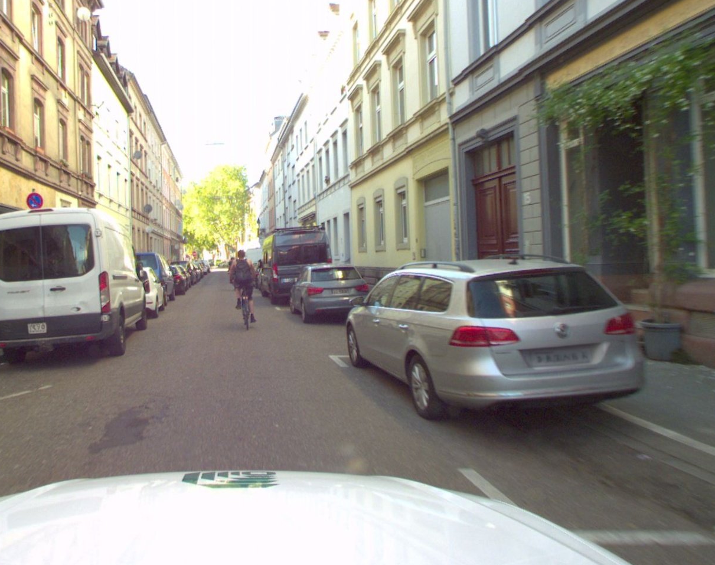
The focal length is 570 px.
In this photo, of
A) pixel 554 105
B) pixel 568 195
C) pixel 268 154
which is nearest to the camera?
pixel 554 105

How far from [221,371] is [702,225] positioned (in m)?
6.28

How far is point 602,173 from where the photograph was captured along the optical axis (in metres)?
9.61

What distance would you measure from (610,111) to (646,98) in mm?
905

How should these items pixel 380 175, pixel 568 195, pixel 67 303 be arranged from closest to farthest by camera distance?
pixel 67 303
pixel 568 195
pixel 380 175

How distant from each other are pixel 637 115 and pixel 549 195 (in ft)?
5.81

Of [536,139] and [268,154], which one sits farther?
[268,154]

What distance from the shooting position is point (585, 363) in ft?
17.6

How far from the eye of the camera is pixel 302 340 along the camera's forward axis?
10982mm

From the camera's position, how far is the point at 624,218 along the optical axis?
9.70 m

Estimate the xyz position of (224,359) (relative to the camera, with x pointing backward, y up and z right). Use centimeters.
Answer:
(-859, -117, -208)

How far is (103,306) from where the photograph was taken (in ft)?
27.4

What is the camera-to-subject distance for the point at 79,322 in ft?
26.7

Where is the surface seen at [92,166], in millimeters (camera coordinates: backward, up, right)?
(-25322, 5495, -12806)

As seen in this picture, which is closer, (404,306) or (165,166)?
(404,306)

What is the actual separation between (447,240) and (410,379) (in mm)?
9977

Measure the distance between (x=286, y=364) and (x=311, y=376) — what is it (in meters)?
0.86

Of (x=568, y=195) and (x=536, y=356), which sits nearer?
(x=536, y=356)

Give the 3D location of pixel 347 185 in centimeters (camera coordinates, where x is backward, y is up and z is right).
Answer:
(-2616, 429, -71)

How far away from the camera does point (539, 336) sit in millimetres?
5235

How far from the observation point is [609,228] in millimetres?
9580

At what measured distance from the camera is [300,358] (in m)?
9.00

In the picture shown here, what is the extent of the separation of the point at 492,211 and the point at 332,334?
4.44 m
